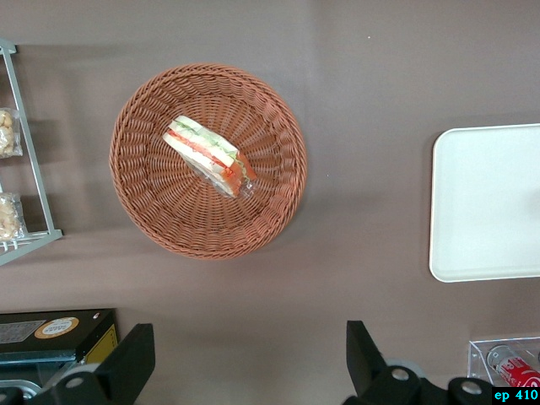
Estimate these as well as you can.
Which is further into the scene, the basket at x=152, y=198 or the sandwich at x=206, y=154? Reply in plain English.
The basket is the more distant one.

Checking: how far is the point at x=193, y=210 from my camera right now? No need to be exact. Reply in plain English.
Maybe 0.54m.

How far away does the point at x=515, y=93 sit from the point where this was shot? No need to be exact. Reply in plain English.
Estimated at 0.52m.

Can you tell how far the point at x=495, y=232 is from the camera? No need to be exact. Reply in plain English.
The depth is 0.56m.

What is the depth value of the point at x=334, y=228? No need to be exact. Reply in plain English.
The point at x=334, y=228 sits about 0.56m away.

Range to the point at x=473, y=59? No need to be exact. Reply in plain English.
It's roughly 0.51m from the lens.

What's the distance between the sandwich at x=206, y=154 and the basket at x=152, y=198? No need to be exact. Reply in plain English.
Around 0.16m, point to point.

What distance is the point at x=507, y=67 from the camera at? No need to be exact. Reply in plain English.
About 0.51m from the camera.

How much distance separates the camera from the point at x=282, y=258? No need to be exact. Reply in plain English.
0.57m from the camera.

